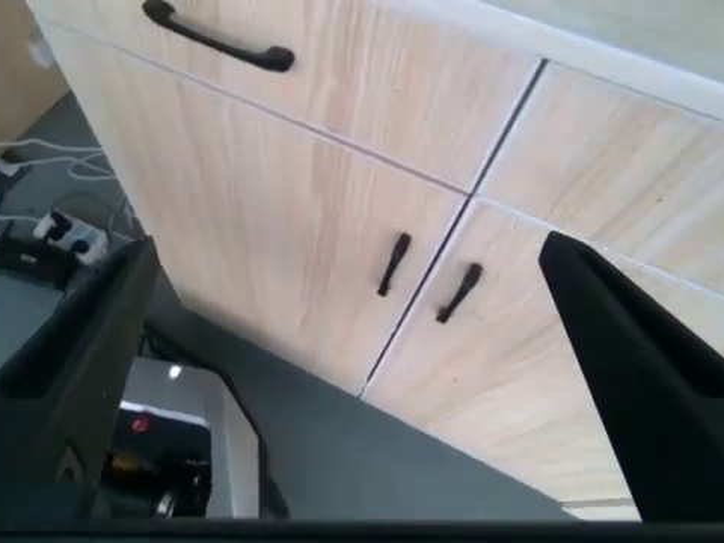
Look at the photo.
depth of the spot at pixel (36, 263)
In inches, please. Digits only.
45.0
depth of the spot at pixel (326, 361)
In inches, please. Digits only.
38.6
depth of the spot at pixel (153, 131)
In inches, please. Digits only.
19.9
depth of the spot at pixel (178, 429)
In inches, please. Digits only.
34.5
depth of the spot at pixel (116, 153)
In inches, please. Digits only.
22.9
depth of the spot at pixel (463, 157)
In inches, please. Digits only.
14.4
